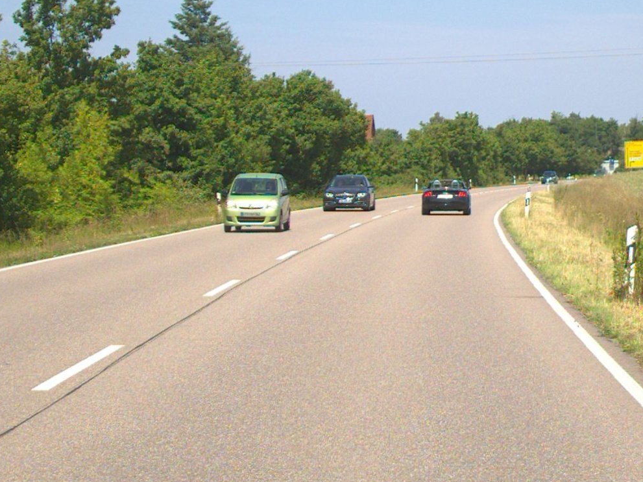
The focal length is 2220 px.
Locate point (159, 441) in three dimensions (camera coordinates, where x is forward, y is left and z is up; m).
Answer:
(12.65, 0.91, -1.13)

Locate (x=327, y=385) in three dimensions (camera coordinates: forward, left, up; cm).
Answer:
(1604, -4, -103)

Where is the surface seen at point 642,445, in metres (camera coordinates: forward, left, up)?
(12.55, -1.81, -1.15)

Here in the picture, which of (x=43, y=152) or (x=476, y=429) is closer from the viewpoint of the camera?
(x=476, y=429)

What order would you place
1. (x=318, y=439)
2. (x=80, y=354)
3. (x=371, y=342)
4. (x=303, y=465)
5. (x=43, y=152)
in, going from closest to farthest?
(x=303, y=465), (x=318, y=439), (x=80, y=354), (x=371, y=342), (x=43, y=152)

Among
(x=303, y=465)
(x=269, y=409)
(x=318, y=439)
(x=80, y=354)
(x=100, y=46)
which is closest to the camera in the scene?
(x=303, y=465)

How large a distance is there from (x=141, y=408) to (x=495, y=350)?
539cm

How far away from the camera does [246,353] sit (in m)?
18.9

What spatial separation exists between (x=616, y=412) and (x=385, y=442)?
220 cm

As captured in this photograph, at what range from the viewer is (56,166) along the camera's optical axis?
203ft

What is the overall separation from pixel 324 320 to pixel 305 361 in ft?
15.4

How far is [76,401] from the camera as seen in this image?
1481 cm

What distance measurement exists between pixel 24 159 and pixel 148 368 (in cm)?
3651

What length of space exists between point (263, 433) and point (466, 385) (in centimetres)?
323

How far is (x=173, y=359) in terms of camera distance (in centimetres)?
1798

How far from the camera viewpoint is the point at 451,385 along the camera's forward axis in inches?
629

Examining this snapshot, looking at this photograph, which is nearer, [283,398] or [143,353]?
[283,398]

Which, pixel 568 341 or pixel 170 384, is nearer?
pixel 170 384

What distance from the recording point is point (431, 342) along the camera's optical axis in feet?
65.1

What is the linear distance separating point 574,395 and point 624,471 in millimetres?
3708

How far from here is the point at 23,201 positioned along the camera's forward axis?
53136 mm

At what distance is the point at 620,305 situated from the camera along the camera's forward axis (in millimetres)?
23752

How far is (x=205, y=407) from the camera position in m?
14.4
